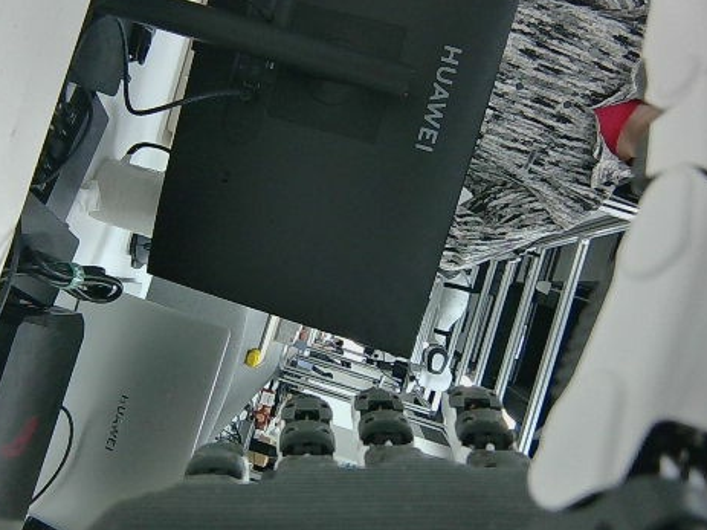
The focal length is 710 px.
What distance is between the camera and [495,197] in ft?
4.88

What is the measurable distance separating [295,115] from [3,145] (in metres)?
0.32

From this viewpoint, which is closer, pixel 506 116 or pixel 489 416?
pixel 489 416

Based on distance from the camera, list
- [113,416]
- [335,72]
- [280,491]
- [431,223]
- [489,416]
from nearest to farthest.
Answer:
[280,491], [489,416], [335,72], [431,223], [113,416]

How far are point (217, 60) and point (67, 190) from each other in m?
0.21

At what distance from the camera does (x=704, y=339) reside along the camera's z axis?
8.0 centimetres

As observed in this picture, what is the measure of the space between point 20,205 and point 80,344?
0.32 metres

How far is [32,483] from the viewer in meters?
0.80

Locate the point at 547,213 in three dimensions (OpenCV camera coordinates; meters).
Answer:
(0.399, -0.107, 1.476)

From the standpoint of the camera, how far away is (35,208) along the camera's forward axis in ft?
2.11

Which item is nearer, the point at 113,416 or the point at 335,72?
the point at 335,72

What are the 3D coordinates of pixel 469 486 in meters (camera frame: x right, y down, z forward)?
(0.016, 0.031, 0.100)

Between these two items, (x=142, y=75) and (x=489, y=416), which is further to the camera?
(x=142, y=75)

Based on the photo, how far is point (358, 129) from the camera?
2.381 feet

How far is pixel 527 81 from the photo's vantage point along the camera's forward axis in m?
1.43

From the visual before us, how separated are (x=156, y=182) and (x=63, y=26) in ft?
1.11

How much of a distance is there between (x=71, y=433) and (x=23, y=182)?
462 mm

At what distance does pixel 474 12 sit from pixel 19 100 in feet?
1.42

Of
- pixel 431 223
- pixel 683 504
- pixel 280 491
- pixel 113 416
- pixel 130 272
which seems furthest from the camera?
pixel 130 272

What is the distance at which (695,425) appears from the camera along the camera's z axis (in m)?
0.08

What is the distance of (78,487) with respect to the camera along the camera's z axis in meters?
0.89

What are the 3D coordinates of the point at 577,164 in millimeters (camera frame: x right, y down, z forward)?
(452, -203, 1448)

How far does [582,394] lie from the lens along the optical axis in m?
0.09
